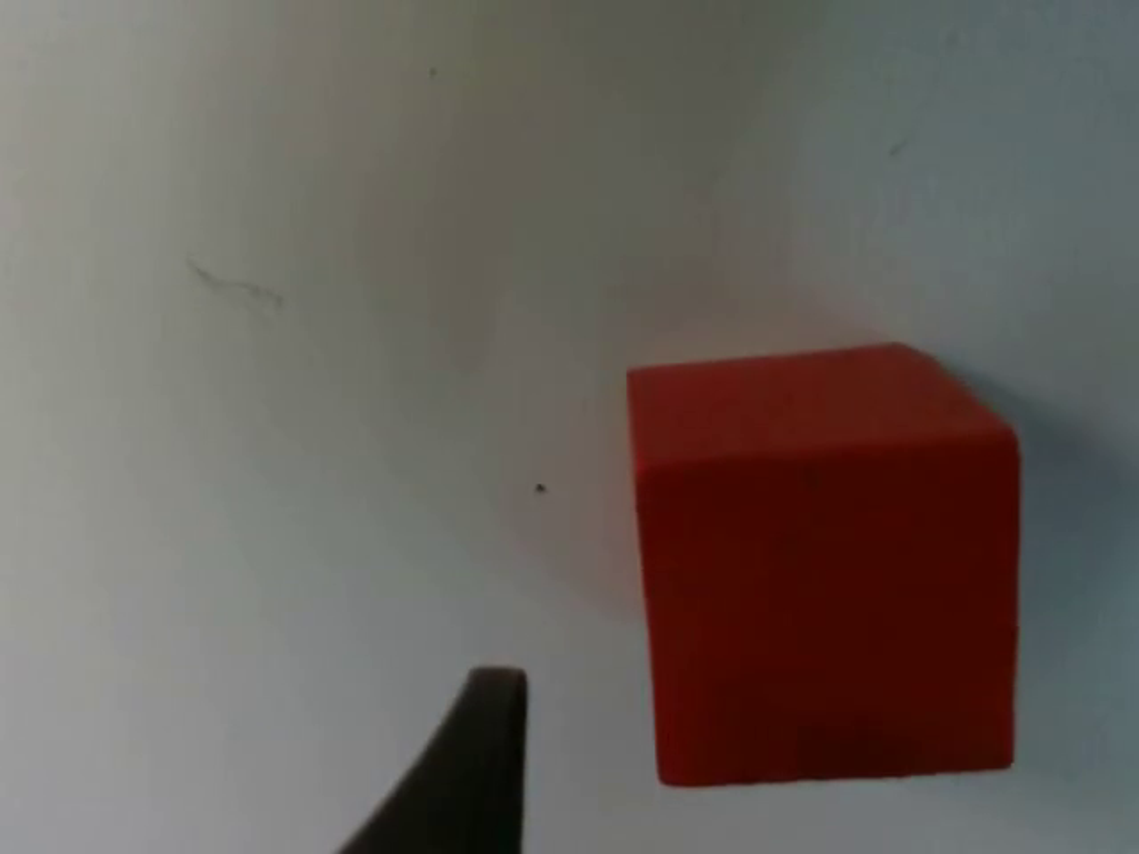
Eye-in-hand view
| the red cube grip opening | 1.9 inches |
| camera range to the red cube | 5.6 inches |
